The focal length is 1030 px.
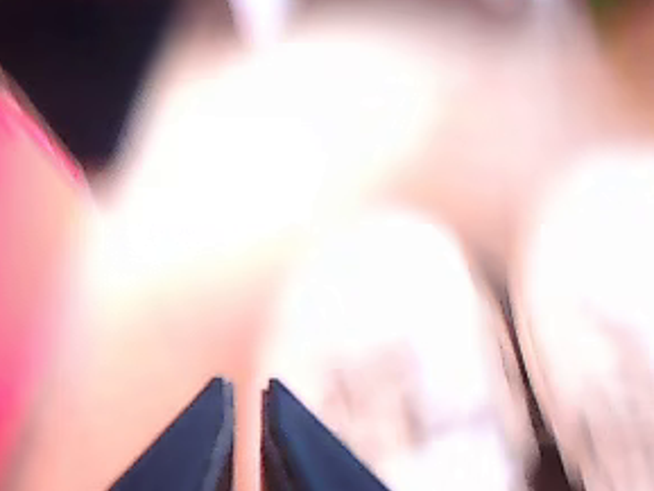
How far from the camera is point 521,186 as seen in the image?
0.448m

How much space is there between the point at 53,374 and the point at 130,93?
16.5cm

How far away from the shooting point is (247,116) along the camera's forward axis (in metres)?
0.518

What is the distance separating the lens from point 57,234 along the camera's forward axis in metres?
0.470

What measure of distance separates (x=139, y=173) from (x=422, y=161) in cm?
14.6

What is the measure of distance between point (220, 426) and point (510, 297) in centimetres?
31.3

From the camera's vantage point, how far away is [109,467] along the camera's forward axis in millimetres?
424

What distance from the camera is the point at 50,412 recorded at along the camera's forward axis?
0.447m

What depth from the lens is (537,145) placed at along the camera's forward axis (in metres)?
0.458

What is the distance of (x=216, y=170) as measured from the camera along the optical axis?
502 mm

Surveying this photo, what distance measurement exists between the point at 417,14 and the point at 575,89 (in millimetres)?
98

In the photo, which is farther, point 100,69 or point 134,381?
point 100,69

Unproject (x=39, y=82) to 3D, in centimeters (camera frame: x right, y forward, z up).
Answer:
(-16.4, 57.1, 9.3)

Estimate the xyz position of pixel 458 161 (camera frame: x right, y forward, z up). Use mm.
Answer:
(58, 465, 38)

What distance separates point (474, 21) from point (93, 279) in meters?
0.225

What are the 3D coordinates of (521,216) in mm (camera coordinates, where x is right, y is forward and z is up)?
(81, 439, 13)

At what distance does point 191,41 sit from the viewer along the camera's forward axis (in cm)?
56.4

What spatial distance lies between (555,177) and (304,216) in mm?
110

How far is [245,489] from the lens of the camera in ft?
1.316
